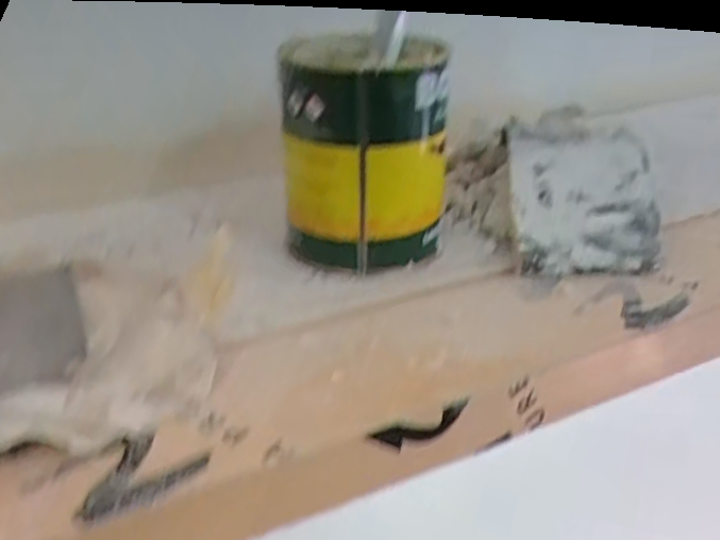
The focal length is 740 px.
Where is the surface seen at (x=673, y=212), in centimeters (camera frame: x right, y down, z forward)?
(24.4, -4.5, 57.8)

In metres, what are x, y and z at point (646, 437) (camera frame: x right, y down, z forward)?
(0.454, 0.266, 1.179)

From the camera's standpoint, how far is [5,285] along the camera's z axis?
15.49 inches

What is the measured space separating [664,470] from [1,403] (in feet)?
3.878

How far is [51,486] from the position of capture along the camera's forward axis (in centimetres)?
30.6

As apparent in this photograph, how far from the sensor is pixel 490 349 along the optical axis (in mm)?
404

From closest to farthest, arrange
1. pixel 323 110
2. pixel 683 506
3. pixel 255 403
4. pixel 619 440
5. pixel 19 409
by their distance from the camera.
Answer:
pixel 19 409 → pixel 255 403 → pixel 323 110 → pixel 619 440 → pixel 683 506

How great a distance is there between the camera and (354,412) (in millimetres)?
348

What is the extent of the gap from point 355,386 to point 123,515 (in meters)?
0.122

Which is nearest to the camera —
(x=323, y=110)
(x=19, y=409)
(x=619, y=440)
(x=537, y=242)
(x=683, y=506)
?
(x=19, y=409)

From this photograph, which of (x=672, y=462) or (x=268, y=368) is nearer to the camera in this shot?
(x=268, y=368)

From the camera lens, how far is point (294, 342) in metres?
0.404

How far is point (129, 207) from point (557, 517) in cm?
108.0

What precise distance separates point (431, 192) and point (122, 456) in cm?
23.8

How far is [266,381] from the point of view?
1.217 ft

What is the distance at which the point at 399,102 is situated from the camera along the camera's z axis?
1.379 ft

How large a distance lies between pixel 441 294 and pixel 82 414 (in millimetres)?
213

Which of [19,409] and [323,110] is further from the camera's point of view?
[323,110]

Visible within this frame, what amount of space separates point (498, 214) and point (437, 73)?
11.8 cm

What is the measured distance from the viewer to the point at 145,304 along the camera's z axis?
1.282 ft

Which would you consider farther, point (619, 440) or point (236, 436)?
point (619, 440)

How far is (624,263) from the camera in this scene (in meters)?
0.475

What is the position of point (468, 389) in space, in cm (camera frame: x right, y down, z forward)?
(5.5, 6.0, 37.4)
